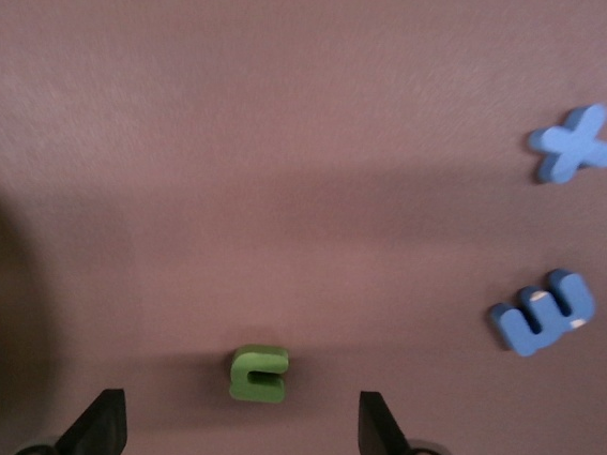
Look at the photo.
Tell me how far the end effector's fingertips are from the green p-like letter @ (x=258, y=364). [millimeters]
22 millimeters.
